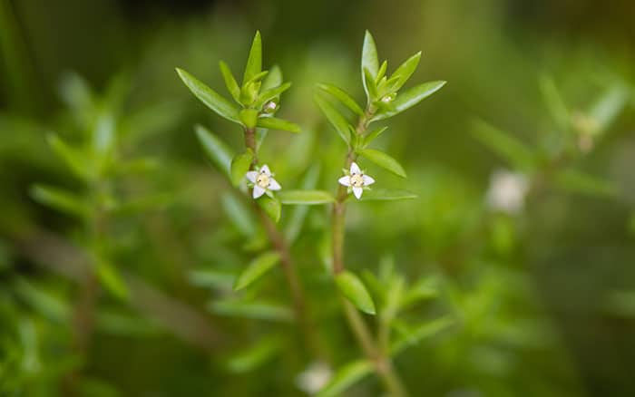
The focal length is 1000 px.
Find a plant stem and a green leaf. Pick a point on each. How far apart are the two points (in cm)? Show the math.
Plant stem: at (287, 264), depth ≈ 9.6 cm
Green leaf: at (252, 310), depth ≈ 10.4 cm
Gap in the image plane ≈ 0.7 cm
Depth gap = 10.4 - 9.6 = 0.8 cm
Distance = sqrt(gap in the image plane^2 + depth gap^2) = sqrt(0.7^2 + 0.8^2) = 1.1 cm
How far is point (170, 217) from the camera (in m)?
0.137
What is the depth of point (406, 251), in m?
0.135
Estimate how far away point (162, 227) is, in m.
0.133
